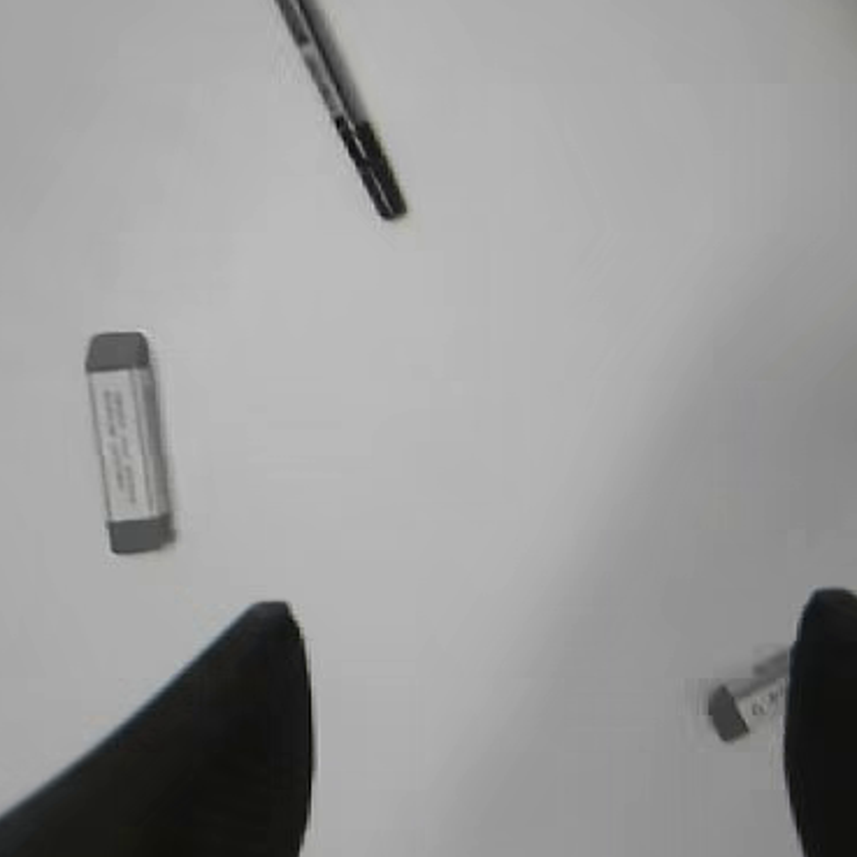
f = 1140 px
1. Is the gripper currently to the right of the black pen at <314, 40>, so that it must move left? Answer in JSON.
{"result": true}
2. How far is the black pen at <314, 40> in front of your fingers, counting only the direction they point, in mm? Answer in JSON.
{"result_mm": 240}
